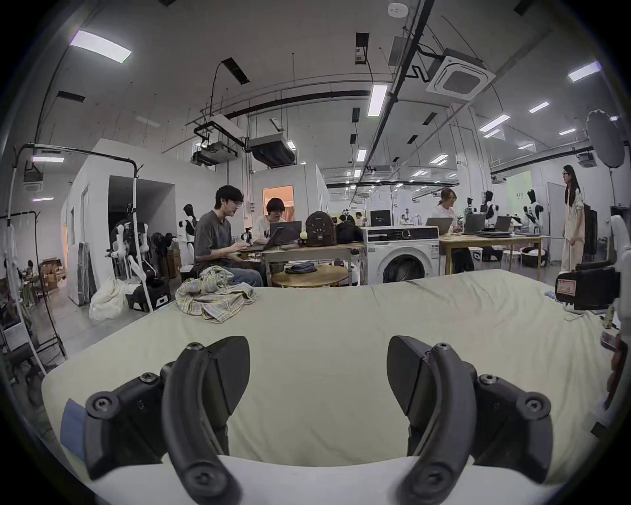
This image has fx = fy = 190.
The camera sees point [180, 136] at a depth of 374.9 centimeters.
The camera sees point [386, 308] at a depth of 63.2 centimeters.
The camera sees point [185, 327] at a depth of 51.6 centimeters.
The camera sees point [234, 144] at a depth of 496.9 centimeters.
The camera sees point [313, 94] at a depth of 289.8 centimeters.
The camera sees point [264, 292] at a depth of 92.1 centimeters.
